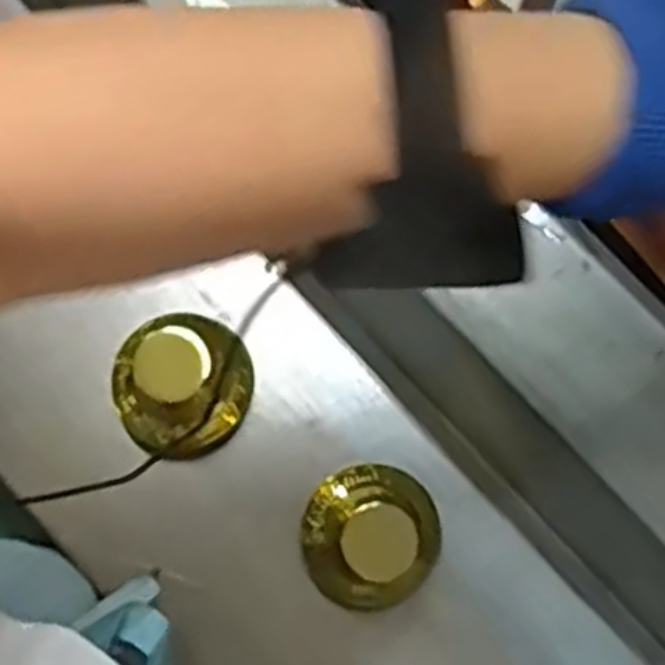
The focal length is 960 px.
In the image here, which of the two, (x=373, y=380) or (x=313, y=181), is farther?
(x=373, y=380)

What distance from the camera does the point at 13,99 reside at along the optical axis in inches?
9.15

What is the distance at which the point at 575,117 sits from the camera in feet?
0.822

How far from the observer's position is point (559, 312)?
0.548 metres

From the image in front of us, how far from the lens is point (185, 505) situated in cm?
72.0

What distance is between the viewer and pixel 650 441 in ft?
1.789

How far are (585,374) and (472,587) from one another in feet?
0.801

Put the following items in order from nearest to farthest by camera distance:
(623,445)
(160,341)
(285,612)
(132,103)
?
(132,103) < (623,445) < (160,341) < (285,612)

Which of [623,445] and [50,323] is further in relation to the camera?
[50,323]

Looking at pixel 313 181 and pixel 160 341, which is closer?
pixel 313 181

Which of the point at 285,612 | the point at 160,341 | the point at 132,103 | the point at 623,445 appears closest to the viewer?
the point at 132,103

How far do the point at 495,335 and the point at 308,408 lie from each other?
0.725 ft

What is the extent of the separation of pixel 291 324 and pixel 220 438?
0.100 metres

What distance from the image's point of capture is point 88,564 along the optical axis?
0.712 meters

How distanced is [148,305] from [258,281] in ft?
0.280

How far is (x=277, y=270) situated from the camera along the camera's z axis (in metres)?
0.734

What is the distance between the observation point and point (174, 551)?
0.714 meters

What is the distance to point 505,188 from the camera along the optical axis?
0.862 ft

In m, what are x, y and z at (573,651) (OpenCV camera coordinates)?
(0.179, 0.237, 0.707)

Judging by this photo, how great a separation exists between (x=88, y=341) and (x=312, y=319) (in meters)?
0.172

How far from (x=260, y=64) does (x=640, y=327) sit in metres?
0.356

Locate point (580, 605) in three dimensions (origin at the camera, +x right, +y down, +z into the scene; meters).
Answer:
(0.185, 0.204, 0.710)

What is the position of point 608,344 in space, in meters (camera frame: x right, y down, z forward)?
(0.157, 0.007, 0.541)
